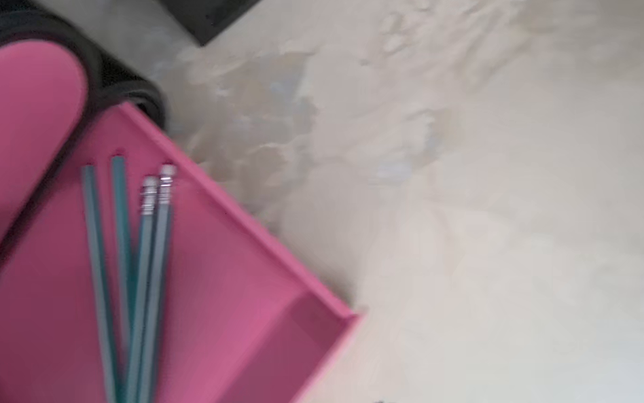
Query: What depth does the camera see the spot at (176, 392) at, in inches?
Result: 9.1 inches
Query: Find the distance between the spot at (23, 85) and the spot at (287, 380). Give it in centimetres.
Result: 15.8 centimetres
